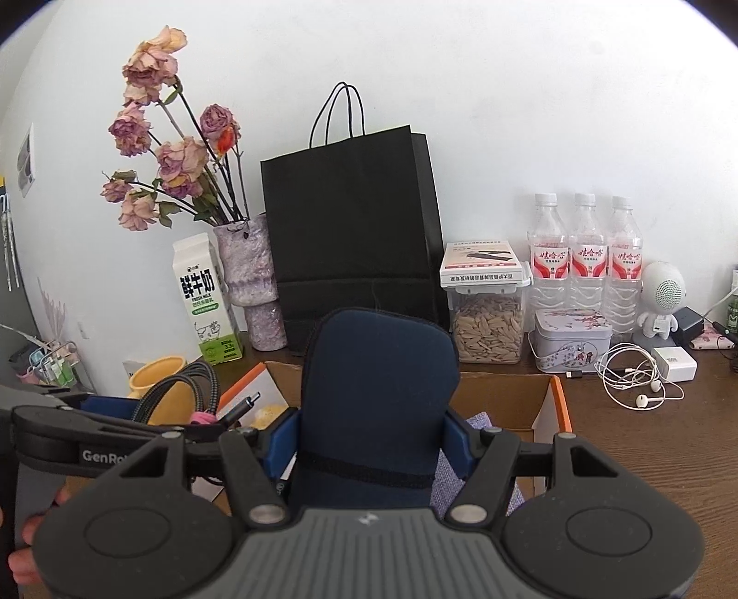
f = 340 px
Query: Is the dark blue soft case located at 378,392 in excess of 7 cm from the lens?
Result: Yes
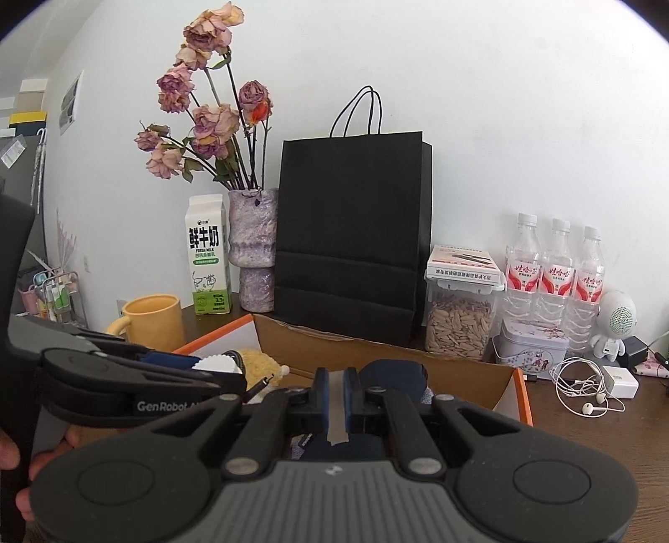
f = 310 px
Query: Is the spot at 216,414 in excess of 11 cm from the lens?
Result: No
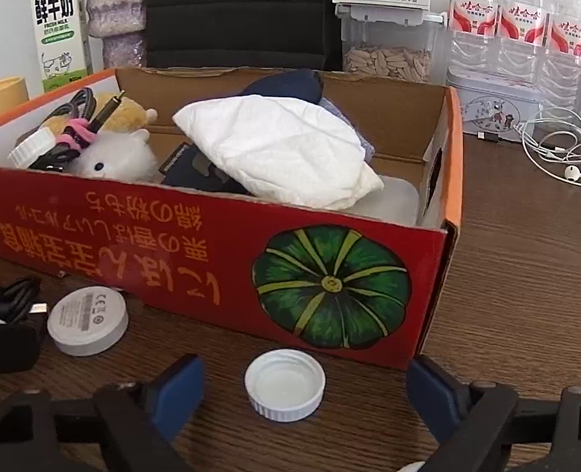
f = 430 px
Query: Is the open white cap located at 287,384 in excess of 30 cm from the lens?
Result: No
